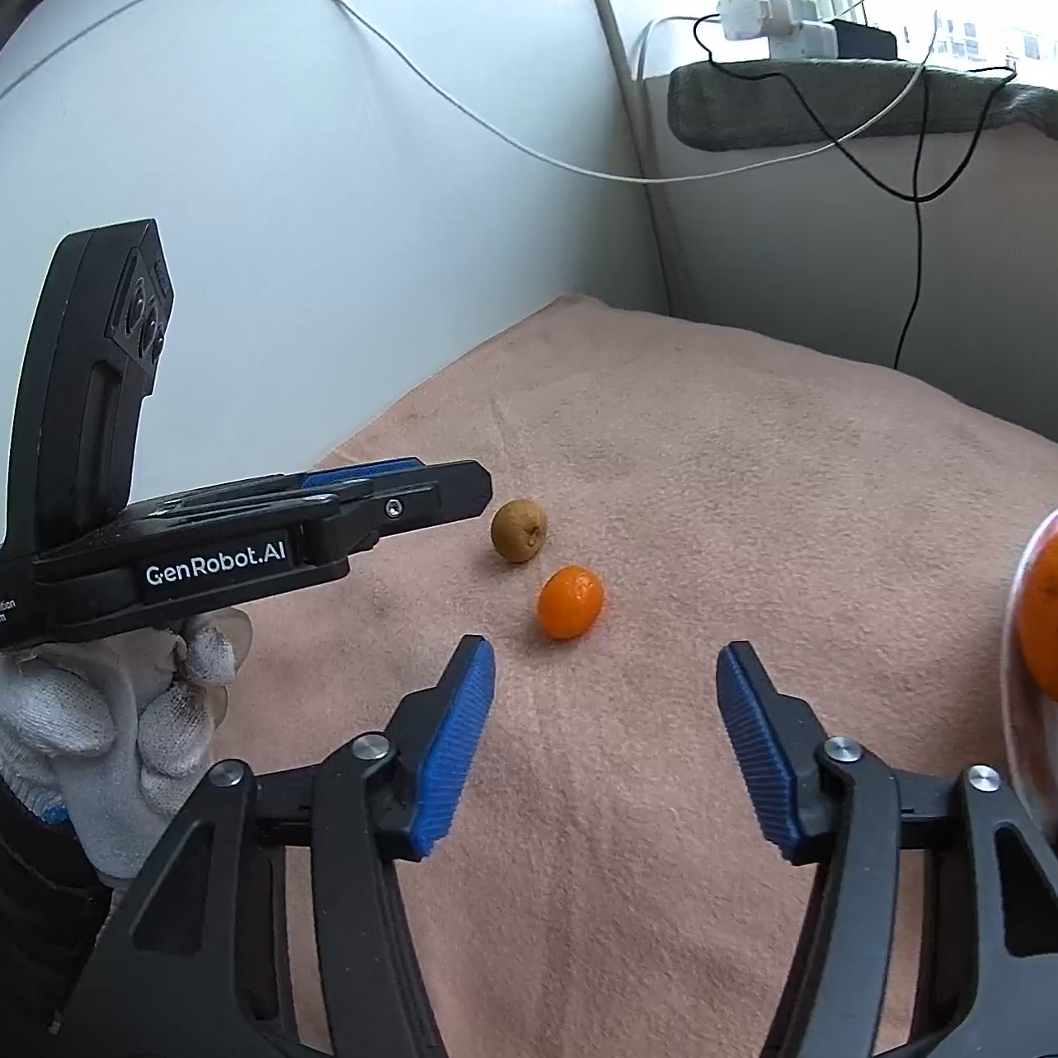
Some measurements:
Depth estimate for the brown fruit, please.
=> 0.217 meters
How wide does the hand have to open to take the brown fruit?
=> 0.025 meters
